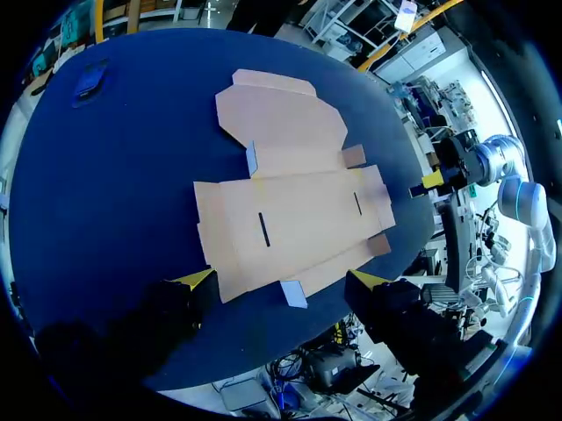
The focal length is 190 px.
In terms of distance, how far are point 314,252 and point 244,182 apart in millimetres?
137

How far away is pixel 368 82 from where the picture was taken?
0.546m

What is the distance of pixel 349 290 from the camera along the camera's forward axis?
0.100 m

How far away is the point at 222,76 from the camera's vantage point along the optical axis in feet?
0.839

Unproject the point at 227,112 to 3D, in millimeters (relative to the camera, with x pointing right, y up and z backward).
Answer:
(-79, 135, -237)

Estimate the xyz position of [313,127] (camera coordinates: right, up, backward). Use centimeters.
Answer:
(5.7, 14.4, -31.5)

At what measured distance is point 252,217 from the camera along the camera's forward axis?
228 mm

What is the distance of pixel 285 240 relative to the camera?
242mm

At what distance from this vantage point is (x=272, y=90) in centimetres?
29.3

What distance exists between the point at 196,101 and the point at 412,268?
2.097m

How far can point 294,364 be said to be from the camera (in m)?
0.787

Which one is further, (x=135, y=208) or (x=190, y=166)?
(x=190, y=166)

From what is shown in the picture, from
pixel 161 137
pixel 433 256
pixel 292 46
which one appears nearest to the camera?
pixel 161 137

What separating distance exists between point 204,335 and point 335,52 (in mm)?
3175

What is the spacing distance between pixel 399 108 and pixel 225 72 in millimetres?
3722

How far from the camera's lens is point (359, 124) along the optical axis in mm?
403

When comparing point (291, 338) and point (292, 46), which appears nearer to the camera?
point (291, 338)

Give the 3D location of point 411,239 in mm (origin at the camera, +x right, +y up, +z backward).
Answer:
(350, -90, -411)

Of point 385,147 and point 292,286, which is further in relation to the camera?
point 385,147

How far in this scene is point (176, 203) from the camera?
7.49 inches

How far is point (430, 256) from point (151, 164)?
2268 millimetres

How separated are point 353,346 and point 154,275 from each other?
5.143 feet

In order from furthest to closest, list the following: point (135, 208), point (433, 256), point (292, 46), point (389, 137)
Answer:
point (433, 256) → point (389, 137) → point (292, 46) → point (135, 208)
